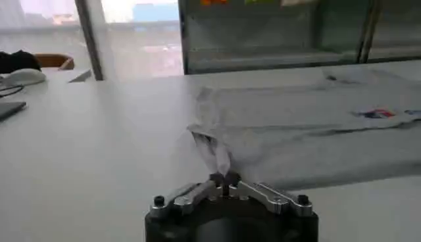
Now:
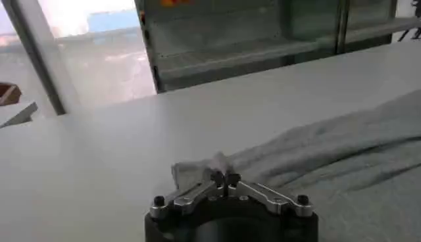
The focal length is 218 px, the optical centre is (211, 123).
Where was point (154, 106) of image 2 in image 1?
[179, 83]
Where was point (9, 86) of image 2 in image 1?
[66, 58]
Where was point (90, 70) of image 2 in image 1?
[130, 53]
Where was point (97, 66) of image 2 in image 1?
[137, 50]
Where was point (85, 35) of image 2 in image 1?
[129, 22]
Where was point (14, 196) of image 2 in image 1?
[83, 118]
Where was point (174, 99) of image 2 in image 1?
[195, 80]
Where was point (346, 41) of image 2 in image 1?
[370, 57]
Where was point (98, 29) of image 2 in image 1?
[143, 18]
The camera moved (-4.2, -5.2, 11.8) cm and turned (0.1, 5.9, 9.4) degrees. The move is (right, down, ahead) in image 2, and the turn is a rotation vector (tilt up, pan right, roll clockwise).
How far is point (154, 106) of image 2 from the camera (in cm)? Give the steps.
In image 1: (179, 83)
Lens distortion: small
Without the rotation = (179, 83) rotated by (-0.1, -5.9, -9.4) degrees = (149, 90)
Parallax in y = 90 - 106 = -16 px
Pixels from centre = 90 - 123 = -33 px
Depth = (focal length * move down - pixels from centre * move ahead) / parallax = (218 * (-5.2) - (-33) * 11.8) / (-16) = (-1133.6 - (-389.4)) / (-16) = -744.2 / (-16) = 46.5 cm
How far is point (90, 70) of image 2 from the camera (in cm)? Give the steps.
In image 1: (130, 53)
Lens distortion: small
Without the rotation = (130, 53) rotated by (-0.1, -5.9, -9.4) degrees = (92, 67)
Parallax in y = 67 - 70 = -3 px, too small to triangulate
Estimated depth ~ 148.4 cm
